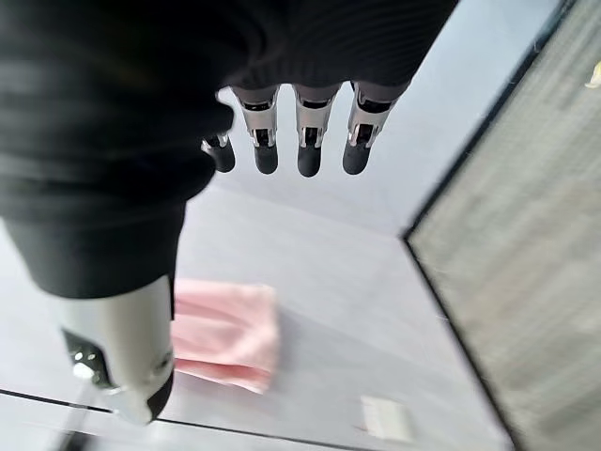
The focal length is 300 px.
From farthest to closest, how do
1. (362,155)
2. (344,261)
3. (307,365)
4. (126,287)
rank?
1. (344,261)
2. (307,365)
3. (362,155)
4. (126,287)

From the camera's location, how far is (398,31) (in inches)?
2.81

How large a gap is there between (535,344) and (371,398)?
0.420m

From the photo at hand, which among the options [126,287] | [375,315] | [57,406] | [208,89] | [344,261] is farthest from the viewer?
[344,261]

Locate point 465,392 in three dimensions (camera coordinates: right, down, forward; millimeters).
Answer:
(471, 398, 775)

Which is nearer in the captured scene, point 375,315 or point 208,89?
point 208,89

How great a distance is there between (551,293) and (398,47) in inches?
34.71

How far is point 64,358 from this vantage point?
0.557 metres

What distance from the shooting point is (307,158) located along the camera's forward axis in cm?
21.1

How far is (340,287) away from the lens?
0.930 m

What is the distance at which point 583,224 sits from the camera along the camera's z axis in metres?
0.665

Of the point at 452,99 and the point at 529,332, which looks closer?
the point at 529,332

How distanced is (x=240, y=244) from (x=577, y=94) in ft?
3.258

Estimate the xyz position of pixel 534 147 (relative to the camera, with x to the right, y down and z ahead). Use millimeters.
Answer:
(700, -264, 826)

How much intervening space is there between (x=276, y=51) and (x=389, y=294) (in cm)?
99.5

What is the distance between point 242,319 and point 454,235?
0.812 m

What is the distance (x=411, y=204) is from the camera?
1208mm

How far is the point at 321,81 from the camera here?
8.7 cm

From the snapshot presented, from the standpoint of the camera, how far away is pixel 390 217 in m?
1.255

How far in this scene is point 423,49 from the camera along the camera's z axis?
7.9cm

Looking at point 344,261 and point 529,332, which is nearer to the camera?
point 529,332

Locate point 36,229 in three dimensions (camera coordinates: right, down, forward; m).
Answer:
(-0.055, -0.002, 0.065)

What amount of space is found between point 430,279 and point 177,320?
908 millimetres
